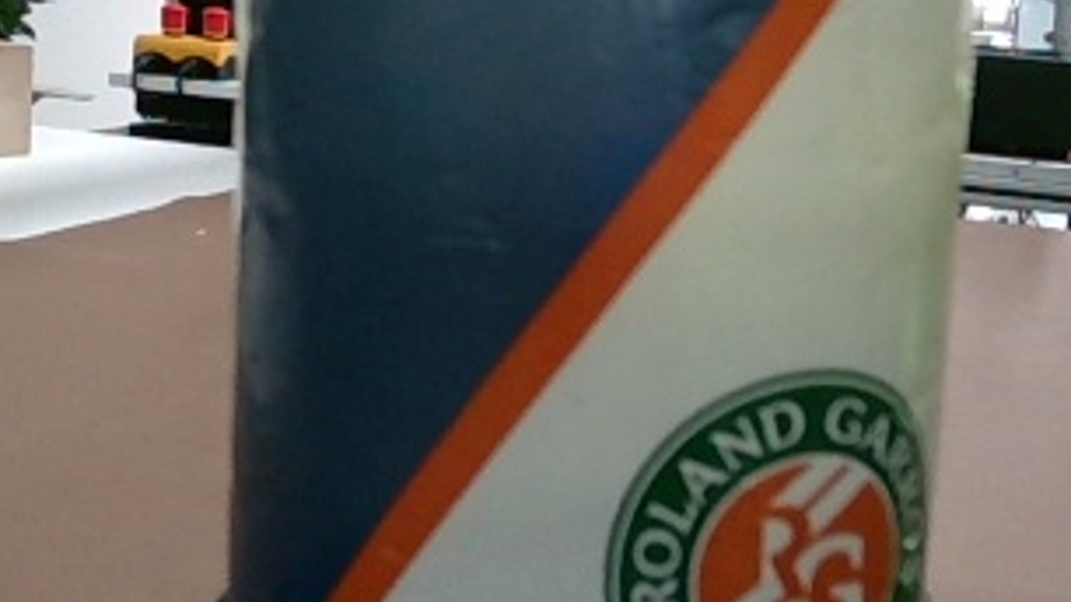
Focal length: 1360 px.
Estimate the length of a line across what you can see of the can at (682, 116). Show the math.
Actual size: about 5.8 cm
Edges: (241, 113), (962, 119)
Size in the image = sqrt((962 - 241)^2 + (119 - 113)^2) = 721 px
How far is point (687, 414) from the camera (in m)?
0.099
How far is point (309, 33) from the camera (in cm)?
10.2
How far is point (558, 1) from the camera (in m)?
0.095
